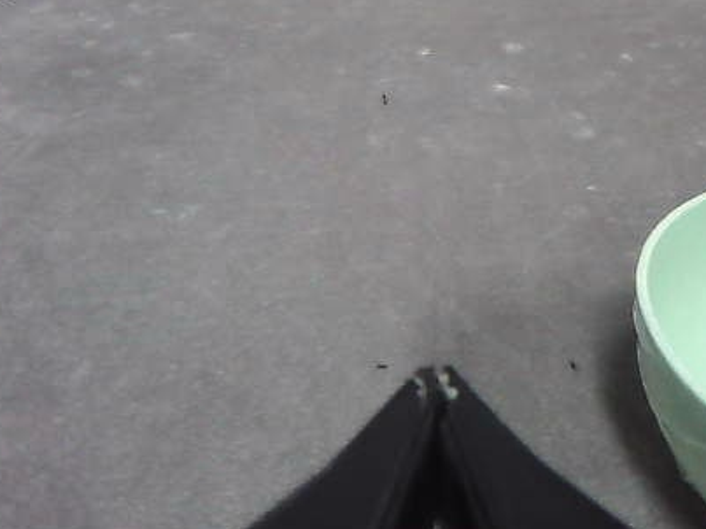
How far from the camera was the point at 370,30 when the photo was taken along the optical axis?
615 mm

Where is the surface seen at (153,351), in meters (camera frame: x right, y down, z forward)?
(-0.078, 0.034, 0.327)

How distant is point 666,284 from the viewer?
0.792ft

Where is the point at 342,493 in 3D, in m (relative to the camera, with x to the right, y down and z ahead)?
(-0.001, 0.026, 0.091)

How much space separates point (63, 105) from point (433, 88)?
236 mm

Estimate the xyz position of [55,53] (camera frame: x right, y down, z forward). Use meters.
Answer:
(-0.217, -0.156, 0.607)

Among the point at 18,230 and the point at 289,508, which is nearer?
the point at 289,508

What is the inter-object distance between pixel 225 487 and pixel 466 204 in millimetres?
193

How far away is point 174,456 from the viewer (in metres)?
0.281

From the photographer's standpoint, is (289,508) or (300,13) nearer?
(289,508)

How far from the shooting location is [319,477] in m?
0.095

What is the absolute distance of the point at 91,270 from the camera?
374 millimetres

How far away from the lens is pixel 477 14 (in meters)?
0.628

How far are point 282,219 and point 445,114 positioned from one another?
144 millimetres

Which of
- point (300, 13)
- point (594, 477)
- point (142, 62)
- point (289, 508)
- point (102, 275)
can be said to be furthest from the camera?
point (300, 13)

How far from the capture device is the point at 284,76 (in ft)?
1.795

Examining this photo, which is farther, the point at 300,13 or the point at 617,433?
the point at 300,13

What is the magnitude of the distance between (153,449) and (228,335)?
0.059 m

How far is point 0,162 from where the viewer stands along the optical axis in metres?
0.468

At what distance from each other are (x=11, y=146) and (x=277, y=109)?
15.3 centimetres

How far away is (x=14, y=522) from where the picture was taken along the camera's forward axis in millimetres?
266

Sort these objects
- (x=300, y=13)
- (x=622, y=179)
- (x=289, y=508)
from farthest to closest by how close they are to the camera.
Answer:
(x=300, y=13)
(x=622, y=179)
(x=289, y=508)

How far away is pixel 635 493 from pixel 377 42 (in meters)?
0.423
